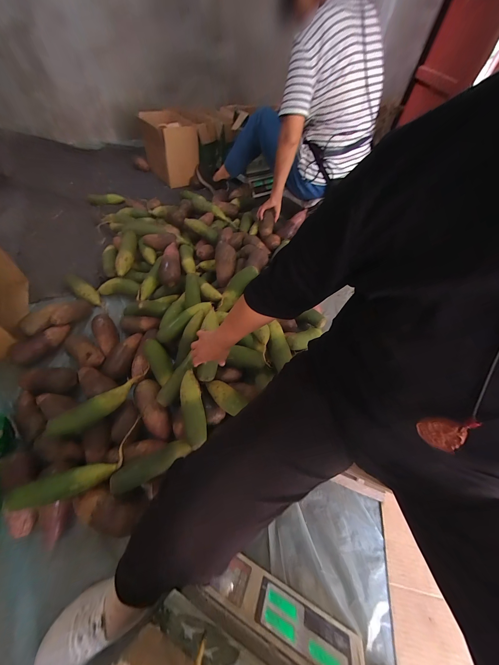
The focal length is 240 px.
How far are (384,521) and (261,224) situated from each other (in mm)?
1188

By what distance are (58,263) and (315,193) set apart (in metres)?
1.32

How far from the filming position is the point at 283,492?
29.3 centimetres

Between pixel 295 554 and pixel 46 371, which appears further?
pixel 46 371

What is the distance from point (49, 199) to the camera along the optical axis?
50.45 inches

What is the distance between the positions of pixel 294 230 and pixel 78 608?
4.503 feet

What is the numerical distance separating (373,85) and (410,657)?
1580 millimetres

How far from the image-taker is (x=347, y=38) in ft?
2.56

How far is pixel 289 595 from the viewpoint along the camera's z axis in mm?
479

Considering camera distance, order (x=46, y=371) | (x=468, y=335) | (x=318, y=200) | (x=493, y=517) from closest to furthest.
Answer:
(x=468, y=335) → (x=493, y=517) → (x=46, y=371) → (x=318, y=200)

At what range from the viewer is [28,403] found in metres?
0.63

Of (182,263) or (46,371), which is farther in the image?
(182,263)

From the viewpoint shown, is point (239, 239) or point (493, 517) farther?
point (239, 239)

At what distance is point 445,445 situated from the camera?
0.23 metres

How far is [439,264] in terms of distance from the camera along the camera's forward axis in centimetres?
16.7

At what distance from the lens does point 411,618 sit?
482 mm

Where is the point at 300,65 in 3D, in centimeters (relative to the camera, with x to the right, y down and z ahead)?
(17.5, -91.1, 81.5)

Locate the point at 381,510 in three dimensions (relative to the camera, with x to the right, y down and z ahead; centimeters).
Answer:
(32.5, 43.9, 58.9)

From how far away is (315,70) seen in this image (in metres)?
0.82

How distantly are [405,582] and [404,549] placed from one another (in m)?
0.06

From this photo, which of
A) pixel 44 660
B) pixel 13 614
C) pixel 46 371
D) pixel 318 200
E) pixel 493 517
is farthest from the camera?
pixel 318 200

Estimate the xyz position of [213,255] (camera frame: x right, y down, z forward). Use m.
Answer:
(-0.152, -0.323, 1.006)

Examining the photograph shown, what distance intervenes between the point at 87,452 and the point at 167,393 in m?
0.23
